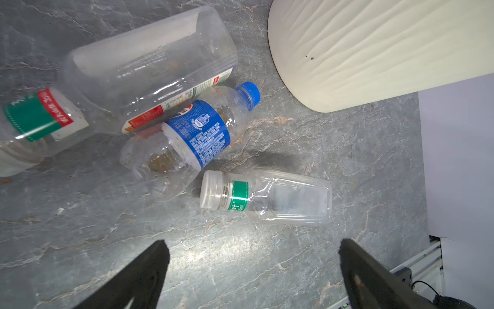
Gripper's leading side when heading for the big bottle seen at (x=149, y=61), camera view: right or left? left
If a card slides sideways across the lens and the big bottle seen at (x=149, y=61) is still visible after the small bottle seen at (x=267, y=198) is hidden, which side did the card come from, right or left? right
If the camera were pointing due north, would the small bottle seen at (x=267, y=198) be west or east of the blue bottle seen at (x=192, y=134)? east
